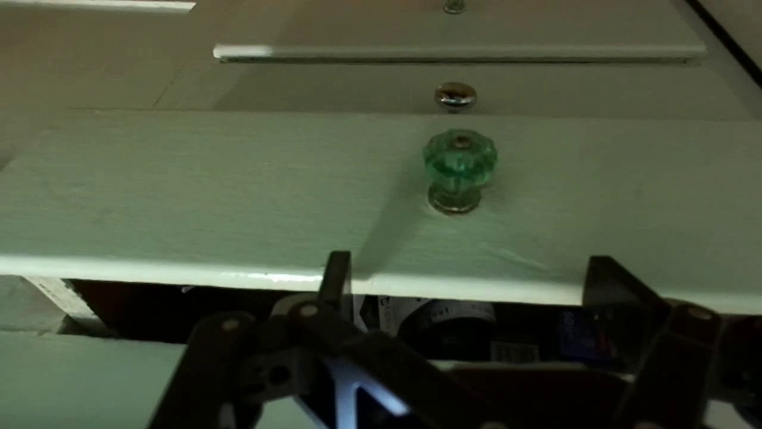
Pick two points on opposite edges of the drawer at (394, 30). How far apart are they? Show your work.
Actual size ~ 44.4 cm
Edge pixels: (228, 30), (692, 30)
Apparent size = 692 - 228 = 464 px
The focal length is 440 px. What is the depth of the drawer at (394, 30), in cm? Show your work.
Depth = focal length * actual size / apparent size = 440 * 44.4 / 464 = 42.1 cm
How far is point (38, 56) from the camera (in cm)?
44.0
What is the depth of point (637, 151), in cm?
21.4
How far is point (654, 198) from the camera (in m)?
0.19
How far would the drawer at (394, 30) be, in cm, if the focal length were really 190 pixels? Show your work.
Depth = focal length * actual size / apparent size = 190 * 44.4 / 464 = 18.2 cm
